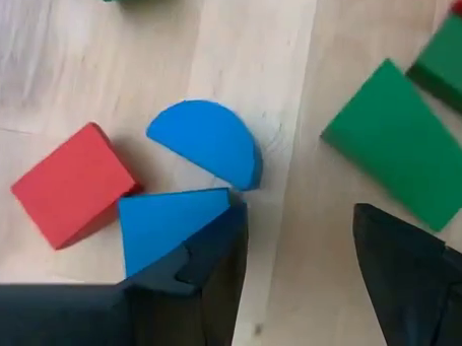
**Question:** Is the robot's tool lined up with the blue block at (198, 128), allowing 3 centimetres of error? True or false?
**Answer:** False.

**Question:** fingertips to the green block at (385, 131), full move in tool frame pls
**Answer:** 2.8 centimetres to the right, 2.9 centimetres up, 0.8 centimetres forward.

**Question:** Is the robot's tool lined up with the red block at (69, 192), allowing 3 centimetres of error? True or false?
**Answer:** False.

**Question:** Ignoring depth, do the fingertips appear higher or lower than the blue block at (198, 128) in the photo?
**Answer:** Lower.

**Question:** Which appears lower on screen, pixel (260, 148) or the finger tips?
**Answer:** The finger tips.

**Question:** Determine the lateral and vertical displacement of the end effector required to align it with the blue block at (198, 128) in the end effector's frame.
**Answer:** 3.3 centimetres to the left, 3.1 centimetres up.

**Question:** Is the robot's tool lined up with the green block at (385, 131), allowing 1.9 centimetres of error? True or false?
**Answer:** False.

